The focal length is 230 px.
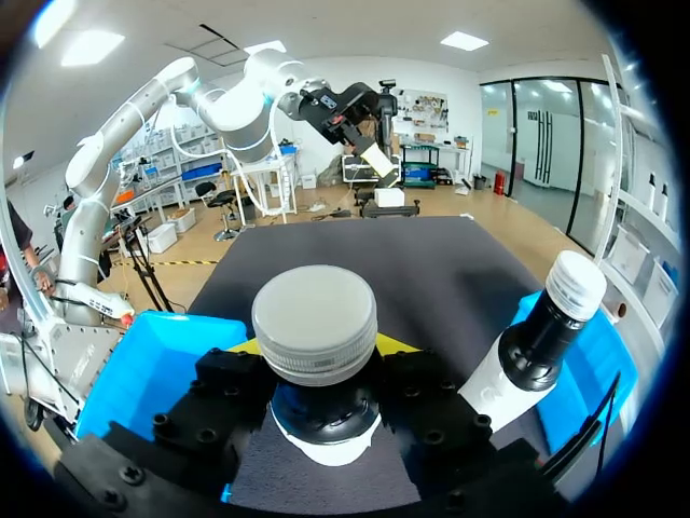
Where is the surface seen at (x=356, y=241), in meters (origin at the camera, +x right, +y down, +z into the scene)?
(0.054, -0.026, 0.516)

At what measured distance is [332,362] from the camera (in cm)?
6.7

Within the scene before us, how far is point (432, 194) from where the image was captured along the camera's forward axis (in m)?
3.23

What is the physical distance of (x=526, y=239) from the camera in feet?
6.32

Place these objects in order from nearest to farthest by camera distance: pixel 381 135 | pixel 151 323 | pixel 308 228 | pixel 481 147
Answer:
1. pixel 151 323
2. pixel 308 228
3. pixel 381 135
4. pixel 481 147

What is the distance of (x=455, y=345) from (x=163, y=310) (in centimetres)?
167.1

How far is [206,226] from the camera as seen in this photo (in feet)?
8.65

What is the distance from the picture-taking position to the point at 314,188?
3.73 m

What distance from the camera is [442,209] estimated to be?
2689mm

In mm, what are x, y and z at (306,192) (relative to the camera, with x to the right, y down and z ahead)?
(-409, -956, 3539)

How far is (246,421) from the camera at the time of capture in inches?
2.22

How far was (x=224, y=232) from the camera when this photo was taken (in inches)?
93.21

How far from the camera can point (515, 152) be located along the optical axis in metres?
2.72

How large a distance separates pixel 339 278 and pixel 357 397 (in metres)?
0.05

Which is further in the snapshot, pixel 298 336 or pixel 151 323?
pixel 151 323

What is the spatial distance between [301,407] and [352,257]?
0.39 metres

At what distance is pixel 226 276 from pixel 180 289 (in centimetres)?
154.8

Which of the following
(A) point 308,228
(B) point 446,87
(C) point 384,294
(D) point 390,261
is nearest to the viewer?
(C) point 384,294

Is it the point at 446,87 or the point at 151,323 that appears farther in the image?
the point at 446,87

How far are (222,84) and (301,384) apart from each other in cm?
479.0

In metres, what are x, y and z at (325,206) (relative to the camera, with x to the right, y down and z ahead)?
(-0.096, -0.594, 2.912)

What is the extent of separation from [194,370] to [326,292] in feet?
0.85

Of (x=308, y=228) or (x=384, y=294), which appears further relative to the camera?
(x=308, y=228)
